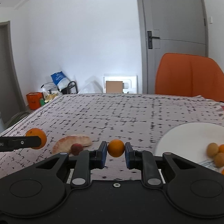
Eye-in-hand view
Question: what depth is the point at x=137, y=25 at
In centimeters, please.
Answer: Its depth is about 130.4 centimeters.

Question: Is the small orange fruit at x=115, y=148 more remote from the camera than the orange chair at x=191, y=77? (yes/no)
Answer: No

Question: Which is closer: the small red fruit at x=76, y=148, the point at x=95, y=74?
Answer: I'd say the small red fruit at x=76, y=148.

